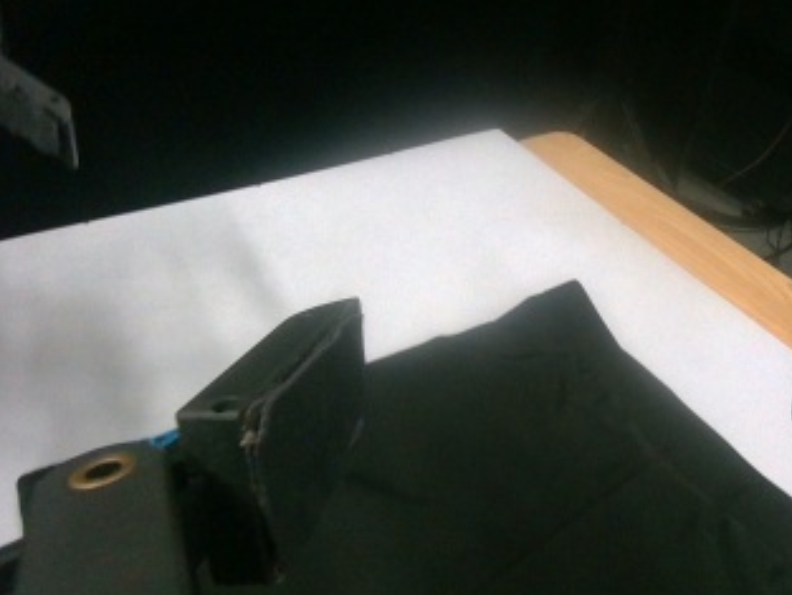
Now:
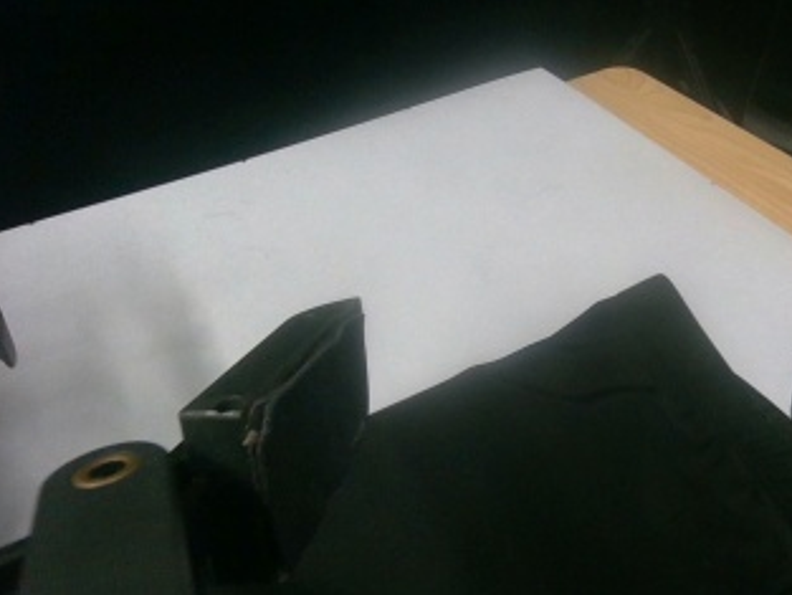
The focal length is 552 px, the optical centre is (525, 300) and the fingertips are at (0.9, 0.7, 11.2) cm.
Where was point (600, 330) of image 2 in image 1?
[530, 316]
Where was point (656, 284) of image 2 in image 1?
[572, 287]
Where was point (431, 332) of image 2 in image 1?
[407, 316]
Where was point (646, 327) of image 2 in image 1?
[563, 315]
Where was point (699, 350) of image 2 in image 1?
[599, 332]
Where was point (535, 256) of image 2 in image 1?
[486, 267]
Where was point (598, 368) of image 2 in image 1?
[527, 340]
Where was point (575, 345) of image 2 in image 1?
[512, 325]
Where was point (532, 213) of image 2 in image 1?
[486, 237]
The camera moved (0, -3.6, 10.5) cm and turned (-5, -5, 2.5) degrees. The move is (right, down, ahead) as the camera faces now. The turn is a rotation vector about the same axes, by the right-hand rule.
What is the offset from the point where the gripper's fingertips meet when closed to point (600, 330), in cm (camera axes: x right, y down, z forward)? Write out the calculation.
Match in image 1: (530, 316)
Lens distortion: small
Without the rotation = (530, 316) rotated by (5, 5, -2.5) degrees = (578, 266)
Shift in y = 266 - 330 = -64 px
Pixels from centre = 266 - 300 = -34 px
Depth = (focal length * move down - pixels from centre * move ahead) / shift = (552 * (-3.6) - (-34) * 10.5) / (-64) = (-1987.2 - (-357)) / (-64) = -1630.2 / (-64) = 25.5 cm
Right of the camera = (x - centre x) * depth / focal length = (600 - 525) * 25.5 / 552 = 3.5 cm
Down from the camera = (y - centre y) * depth / focal length = (330 - 300) * 25.5 / 552 = 1.4 cm
From the fingertips = (right, down, depth) - fingertips = (3.5, 1.4, 25.5) - (0.9, 0.7, 11.2) = (2.6, 0.7, 14.3) cm
If I closed now, would that point be between the fingertips? no
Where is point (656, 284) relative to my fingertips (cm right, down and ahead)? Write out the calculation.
Match in image 1: (572, 287)
Lens distortion: small
Without the rotation = (572, 287) rotated by (5, 5, -2.5) degrees = (620, 235)
Shift in y = 235 - 284 = -49 px
Pixels from centre = 235 - 300 = -65 px
Depth = (focal length * move down - pixels from centre * move ahead) / shift = (552 * (-3.6) - (-65) * 10.5) / (-49) = (-1987.2 - (-682.5)) / (-49) = -1304.7 / (-49) = 26.6 cm
Right of the camera = (x - centre x) * depth / focal length = (656 - 525) * 26.6 / 552 = 6.3 cm
Down from the camera = (y - centre y) * depth / focal length = (284 - 300) * 26.6 / 552 = -0.8 cm
From the fingertips = (right, down, depth) - fingertips = (6.3, -0.8, 26.6) - (0.9, 0.7, 11.2) = (5.4, -1.5, 15.4) cm
If I closed now, would that point be between the fingertips? no
